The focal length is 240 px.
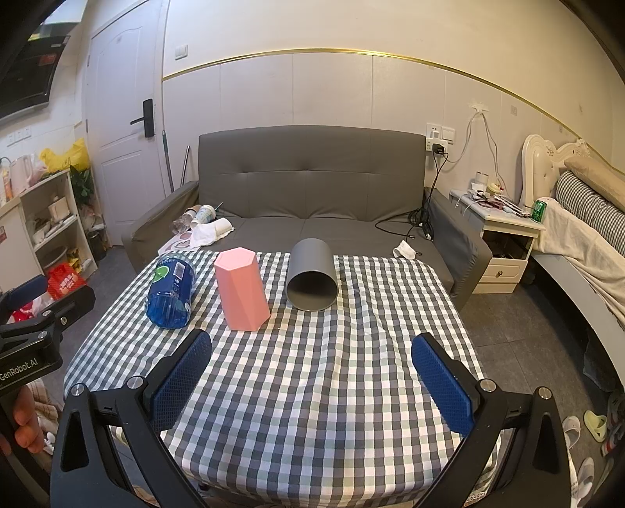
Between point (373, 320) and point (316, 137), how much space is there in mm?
960

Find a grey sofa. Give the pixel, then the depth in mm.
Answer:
(313,184), 1089 mm

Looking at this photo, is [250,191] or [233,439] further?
[250,191]

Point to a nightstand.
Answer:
(504, 235)

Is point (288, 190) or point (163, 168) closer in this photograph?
point (288, 190)

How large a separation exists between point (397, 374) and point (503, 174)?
148.4 centimetres

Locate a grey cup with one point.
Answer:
(313, 278)

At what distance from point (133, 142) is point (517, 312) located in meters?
2.536

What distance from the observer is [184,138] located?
3.631 ft

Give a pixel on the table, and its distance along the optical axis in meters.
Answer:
[313,391], 0.222 meters

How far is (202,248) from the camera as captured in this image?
89.1 centimetres

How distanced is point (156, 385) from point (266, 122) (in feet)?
4.144

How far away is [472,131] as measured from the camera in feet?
3.139

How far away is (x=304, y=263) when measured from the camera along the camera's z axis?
0.316 metres

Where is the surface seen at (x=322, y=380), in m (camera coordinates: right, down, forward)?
(0.010, 0.124, 0.233)

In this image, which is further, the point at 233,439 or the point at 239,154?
the point at 239,154

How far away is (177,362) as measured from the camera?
0.245 ft

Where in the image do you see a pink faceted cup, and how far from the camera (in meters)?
(242,288), 0.270 meters

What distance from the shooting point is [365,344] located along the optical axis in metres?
0.283

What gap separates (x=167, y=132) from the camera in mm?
1085

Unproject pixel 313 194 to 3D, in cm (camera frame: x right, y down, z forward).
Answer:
(0.4, -32.0, 110.8)

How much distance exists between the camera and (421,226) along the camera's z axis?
1050mm
